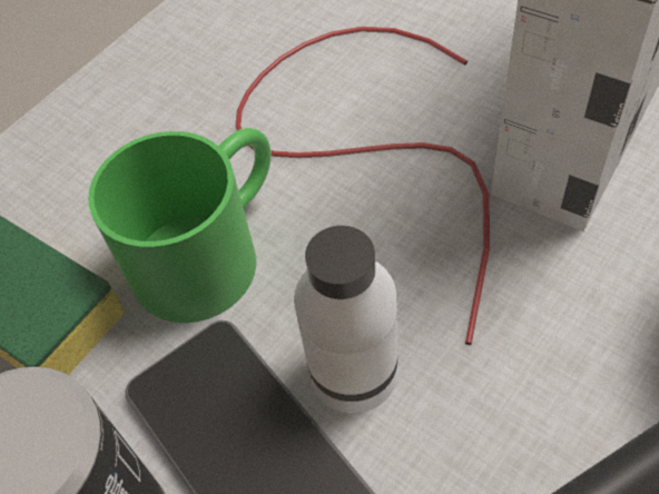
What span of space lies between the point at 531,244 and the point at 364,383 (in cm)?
14.6

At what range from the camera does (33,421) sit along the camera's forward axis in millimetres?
307

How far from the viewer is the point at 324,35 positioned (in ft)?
1.935

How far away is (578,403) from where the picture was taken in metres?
0.422

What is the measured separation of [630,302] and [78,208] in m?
0.341

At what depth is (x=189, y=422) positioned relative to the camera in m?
0.424

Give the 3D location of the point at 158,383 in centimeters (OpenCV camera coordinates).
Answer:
(-9.2, 7.4, 43.8)

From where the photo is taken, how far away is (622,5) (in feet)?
1.153

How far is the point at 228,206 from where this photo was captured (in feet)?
1.369

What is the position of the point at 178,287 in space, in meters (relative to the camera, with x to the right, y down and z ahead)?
(-0.081, 0.022, 0.435)

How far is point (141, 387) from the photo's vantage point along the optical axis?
0.437 meters

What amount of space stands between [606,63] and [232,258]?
8.42 inches

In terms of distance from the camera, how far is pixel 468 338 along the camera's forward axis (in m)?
0.443

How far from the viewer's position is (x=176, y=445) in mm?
417

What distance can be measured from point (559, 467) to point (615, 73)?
19.3cm

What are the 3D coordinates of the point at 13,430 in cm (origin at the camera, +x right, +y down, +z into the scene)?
(-11.9, 6.9, 30.5)
